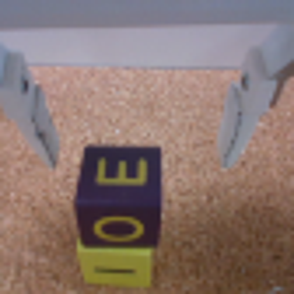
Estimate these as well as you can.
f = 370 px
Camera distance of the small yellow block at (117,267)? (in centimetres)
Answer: I'd estimate 17.9 centimetres.
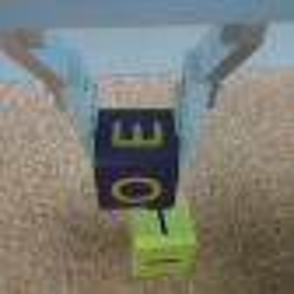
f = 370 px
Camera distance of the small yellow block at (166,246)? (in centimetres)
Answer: I'd estimate 20.0 centimetres.
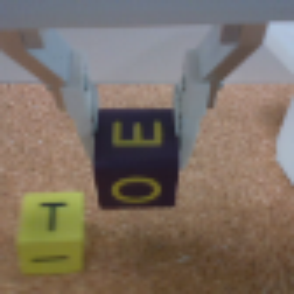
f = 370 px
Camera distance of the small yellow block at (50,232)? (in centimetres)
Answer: I'd estimate 20.4 centimetres.
